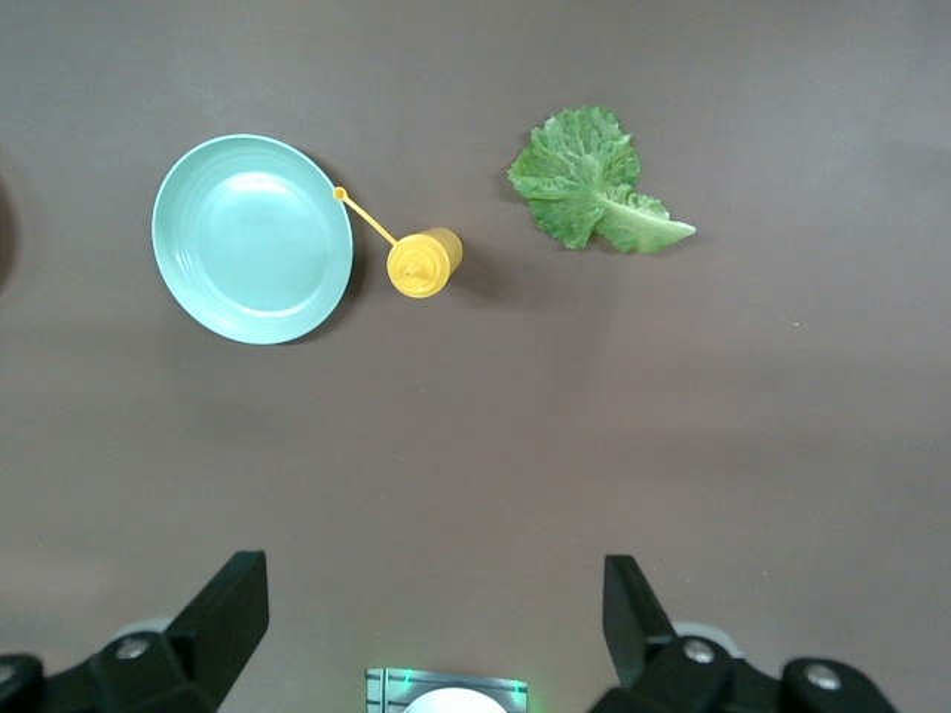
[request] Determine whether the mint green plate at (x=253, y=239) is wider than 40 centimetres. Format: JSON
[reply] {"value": false}
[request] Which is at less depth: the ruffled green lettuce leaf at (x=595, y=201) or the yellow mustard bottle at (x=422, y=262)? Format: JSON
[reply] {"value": "yellow mustard bottle"}
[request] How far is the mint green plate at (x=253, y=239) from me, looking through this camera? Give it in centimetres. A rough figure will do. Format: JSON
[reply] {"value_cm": 57}
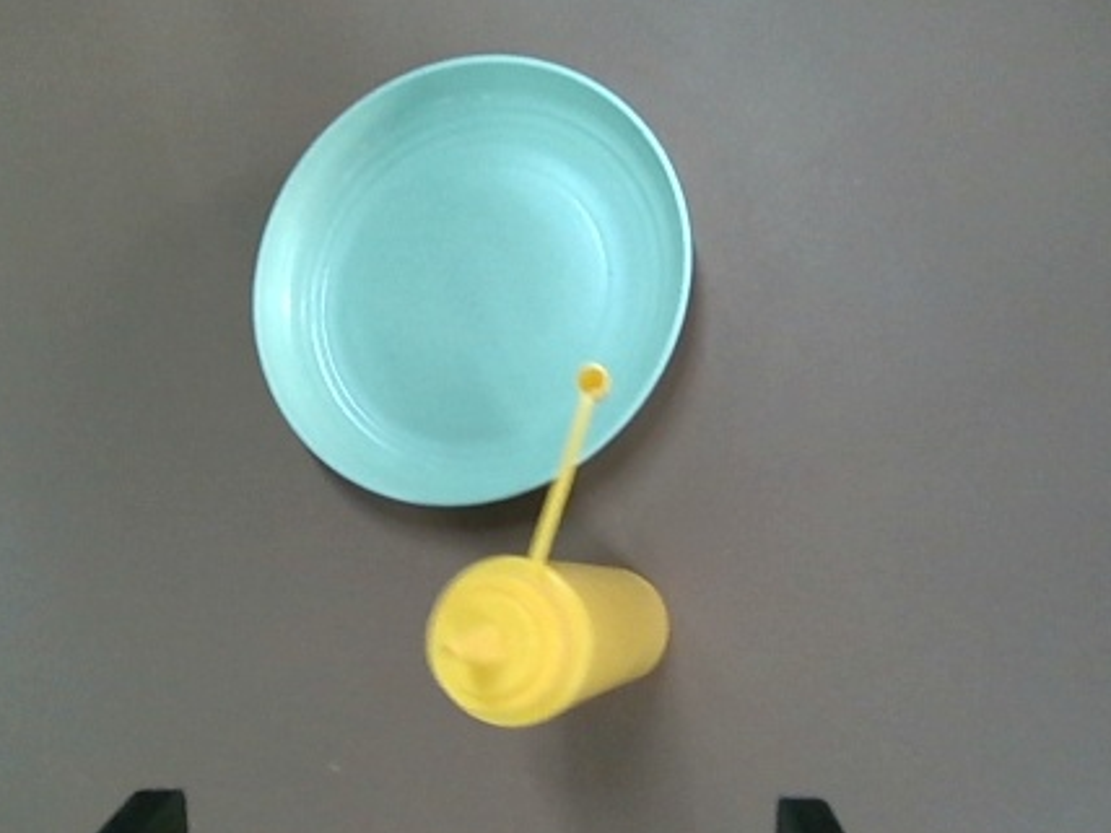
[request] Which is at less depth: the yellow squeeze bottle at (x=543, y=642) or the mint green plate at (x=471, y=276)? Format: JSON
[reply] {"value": "yellow squeeze bottle"}
